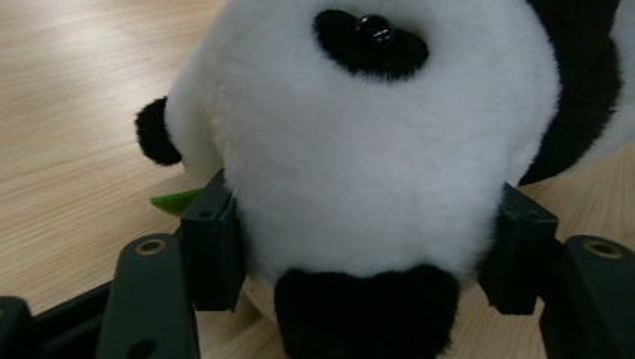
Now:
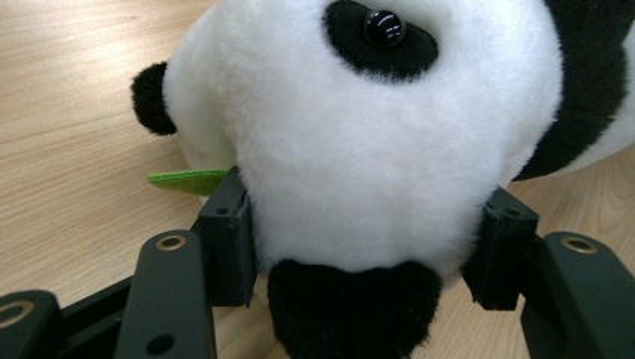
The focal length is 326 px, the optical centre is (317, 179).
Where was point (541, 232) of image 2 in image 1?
[560, 236]
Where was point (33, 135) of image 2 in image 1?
[55, 165]
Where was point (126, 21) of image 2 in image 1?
[141, 62]
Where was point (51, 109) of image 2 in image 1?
[72, 142]
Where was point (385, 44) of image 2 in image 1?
moved
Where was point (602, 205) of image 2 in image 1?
[625, 208]
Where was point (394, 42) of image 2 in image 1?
moved
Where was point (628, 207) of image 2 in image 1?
out of view
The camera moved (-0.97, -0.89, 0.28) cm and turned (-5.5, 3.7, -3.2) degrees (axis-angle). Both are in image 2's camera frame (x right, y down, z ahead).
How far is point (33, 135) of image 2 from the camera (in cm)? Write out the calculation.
In image 1: (55, 165)
Lens distortion: small
Corrected for the turn = (55, 165) rotated by (5.5, -3.7, 3.2) degrees = (17, 115)
Disparity in y = 115 - 135 = -20 px
Pixels from centre = 115 - 179 = -64 px
Depth = (focal length · move down - pixels from centre · move ahead) / disparity = (326 · (-0.89) - (-64) · 0.28) / (-20) = (-290.14 - (-17.92)) / (-20) = -272.22 / (-20) = 13.6 cm
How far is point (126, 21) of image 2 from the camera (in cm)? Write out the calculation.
In image 1: (141, 62)
Lens distortion: small
Corrected for the turn = (141, 62) rotated by (5.5, -3.7, 3.2) degrees = (113, 9)
Disparity in x = 113 - 126 = -13 px
Pixels from centre = 113 - 317 = -204 px
Depth = (focal length · move right - pixels from centre · move ahead) / disparity = (326 · (-0.97) - (-204) · 0.28) / (-13) = (-316.22 - (-57.12)) / (-13) = -259.1 / (-13) = 19.9 cm
